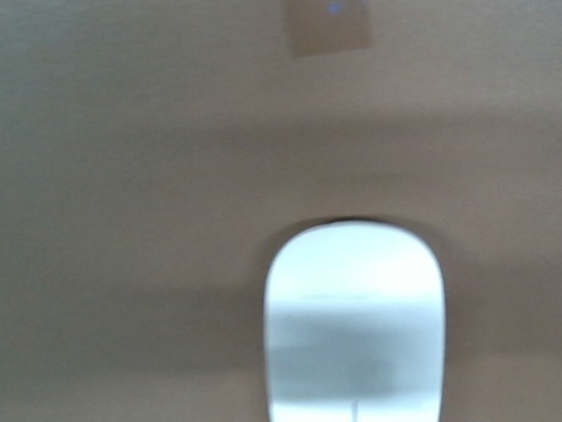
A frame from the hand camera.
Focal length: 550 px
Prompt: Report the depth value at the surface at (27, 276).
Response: 0.203 meters

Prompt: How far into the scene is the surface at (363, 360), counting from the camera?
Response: 0.185 meters

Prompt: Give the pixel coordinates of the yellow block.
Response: No yellow block in view

